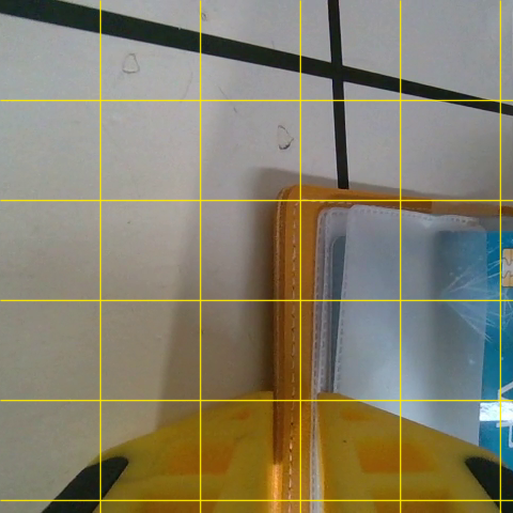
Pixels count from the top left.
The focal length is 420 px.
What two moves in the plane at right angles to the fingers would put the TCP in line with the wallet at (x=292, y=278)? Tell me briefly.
0 mm to the left and 30 mm up, roughly.
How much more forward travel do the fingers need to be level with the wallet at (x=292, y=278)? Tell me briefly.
Still 8 mm.
